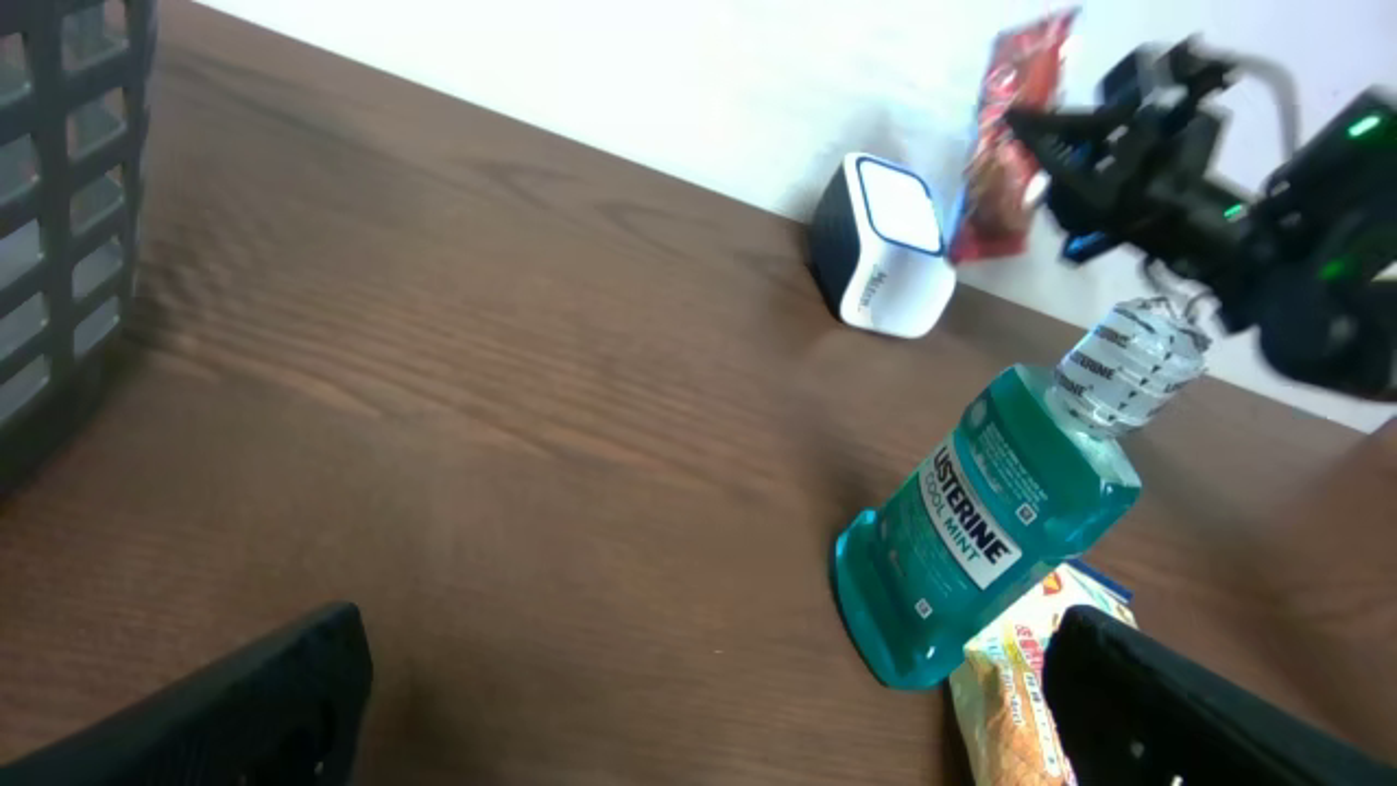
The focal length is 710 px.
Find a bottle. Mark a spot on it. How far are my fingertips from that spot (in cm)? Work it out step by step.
Where the fingertips would meet: at (696, 646), depth ≈ 9.5 cm
Bottle: at (1020, 490), depth ≈ 24.2 cm
Ahead = object depth − fingertip depth = 24.2 − 9.5 = 14.7 cm
Right of the fingertips ≈ 11.0 cm
Down from the fingertips ≈ -0.1 cm
Straight-line distance = √(ahead² + right² + down²) = √(14.7² + 11.0² + (-0.1)²) = 18.4 cm
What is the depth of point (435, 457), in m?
0.294
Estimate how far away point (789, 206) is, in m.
0.626
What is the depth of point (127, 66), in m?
0.179
